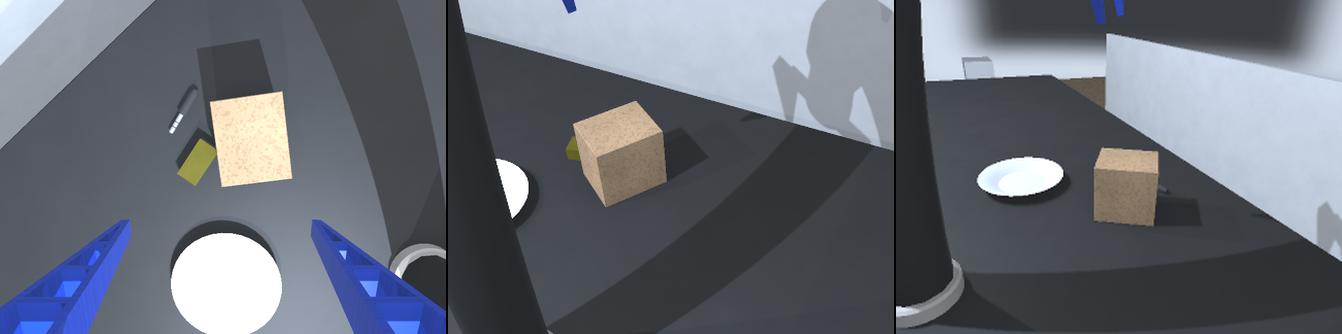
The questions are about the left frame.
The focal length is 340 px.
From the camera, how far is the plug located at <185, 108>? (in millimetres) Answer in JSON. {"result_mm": 448}
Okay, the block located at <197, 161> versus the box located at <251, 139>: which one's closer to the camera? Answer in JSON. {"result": "box"}
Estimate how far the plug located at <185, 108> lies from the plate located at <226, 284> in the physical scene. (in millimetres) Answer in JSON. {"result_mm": 255}
